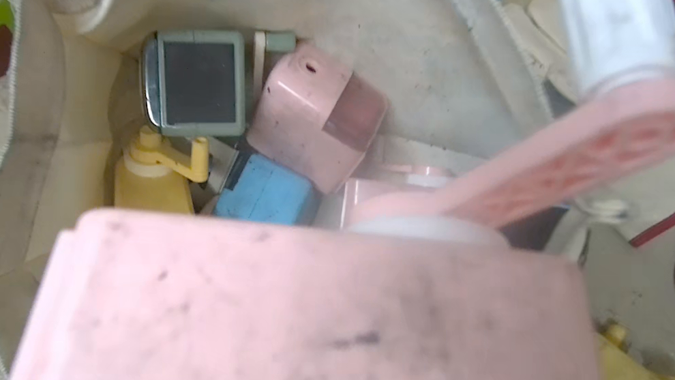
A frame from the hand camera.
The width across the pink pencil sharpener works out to 0.076 meters.
